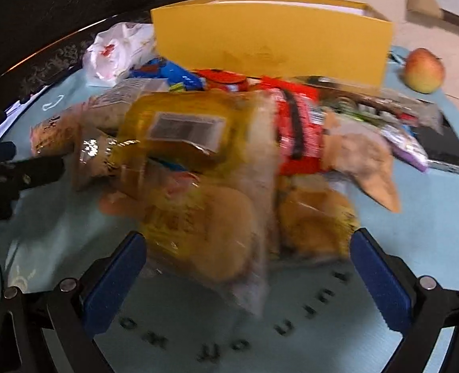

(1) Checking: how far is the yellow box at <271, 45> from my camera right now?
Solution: Roughly 25.8cm
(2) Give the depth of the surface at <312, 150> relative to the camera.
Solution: Roughly 18.4cm
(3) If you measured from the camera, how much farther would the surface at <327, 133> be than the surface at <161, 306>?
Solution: Roughly 3.4cm
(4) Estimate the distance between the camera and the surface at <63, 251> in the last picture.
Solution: Roughly 16.8cm
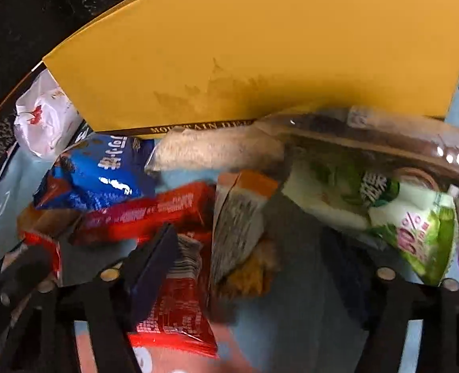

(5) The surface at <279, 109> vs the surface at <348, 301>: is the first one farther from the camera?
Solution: Yes
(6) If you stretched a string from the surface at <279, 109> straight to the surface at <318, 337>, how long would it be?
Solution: Roughly 13.5cm
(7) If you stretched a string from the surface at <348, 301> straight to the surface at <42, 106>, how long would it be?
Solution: Roughly 39.4cm
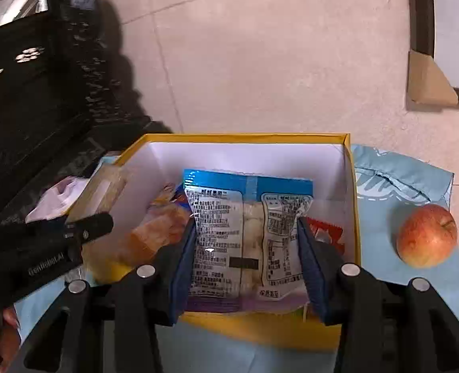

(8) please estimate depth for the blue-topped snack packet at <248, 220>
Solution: Roughly 12.0cm
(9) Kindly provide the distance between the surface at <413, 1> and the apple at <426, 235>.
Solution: Roughly 34.7cm
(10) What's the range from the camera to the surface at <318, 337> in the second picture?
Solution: Roughly 9.7cm
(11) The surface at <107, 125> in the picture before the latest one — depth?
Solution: Roughly 21.9cm
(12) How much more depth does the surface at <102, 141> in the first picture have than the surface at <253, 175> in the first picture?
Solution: Roughly 4.4cm
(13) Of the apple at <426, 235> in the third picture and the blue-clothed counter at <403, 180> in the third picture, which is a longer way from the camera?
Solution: The blue-clothed counter
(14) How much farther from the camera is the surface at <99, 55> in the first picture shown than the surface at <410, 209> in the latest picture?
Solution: 6.4cm
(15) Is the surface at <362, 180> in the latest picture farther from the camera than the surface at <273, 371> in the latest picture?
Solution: Yes
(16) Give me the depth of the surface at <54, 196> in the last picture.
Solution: Roughly 37.0cm
